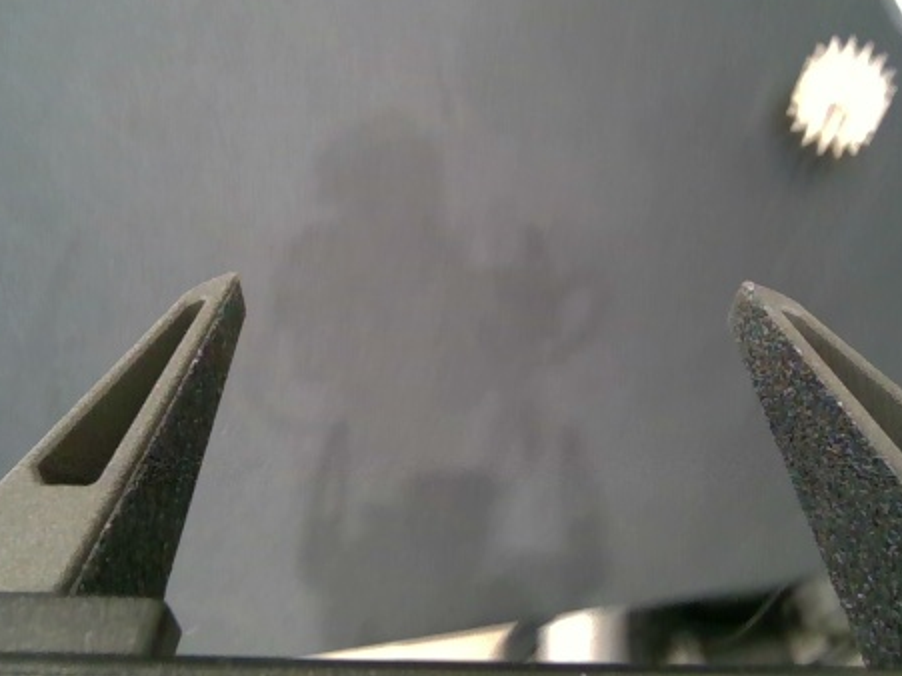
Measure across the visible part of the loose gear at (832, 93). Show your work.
Real span ≈ 4.4 cm
Endpoints: (798, 78), (883, 117)
Apparent span = √((883 − 798)² + (117 − 78)²) = 94 px
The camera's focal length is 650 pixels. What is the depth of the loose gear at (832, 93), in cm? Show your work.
Distance from the camera = focal length × real span / apparent span = 650 × 4.4 / 94 = 30.4 cm
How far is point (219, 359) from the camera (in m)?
0.11
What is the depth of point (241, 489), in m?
0.29
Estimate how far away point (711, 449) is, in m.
0.29
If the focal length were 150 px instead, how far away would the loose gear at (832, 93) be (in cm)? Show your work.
Distance from the camera = focal length × real span / apparent span = 150 × 4.4 / 94 = 7.0 cm
